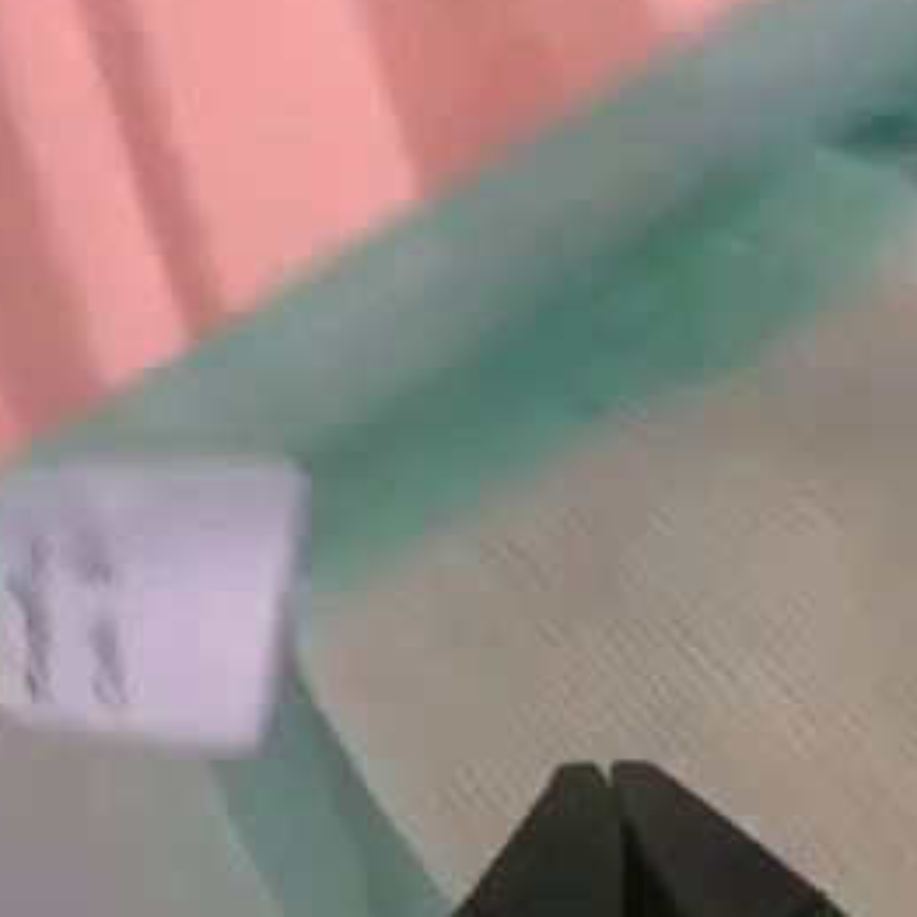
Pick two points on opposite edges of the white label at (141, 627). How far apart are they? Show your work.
Real size: about 4.6 cm
Edges: (141, 460), (141, 740)
Apparent size = 740 - 460 = 280 px
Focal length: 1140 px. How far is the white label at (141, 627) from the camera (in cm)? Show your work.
Distance = focal length * real size / apparent size = 1140 * 4.6 / 280 = 18.7 cm
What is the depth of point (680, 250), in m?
0.16
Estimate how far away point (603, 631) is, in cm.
16.7
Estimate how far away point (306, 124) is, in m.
0.17
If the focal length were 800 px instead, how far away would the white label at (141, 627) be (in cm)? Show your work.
Distance = focal length * real size / apparent size = 800 * 4.6 / 280 = 13.1 cm
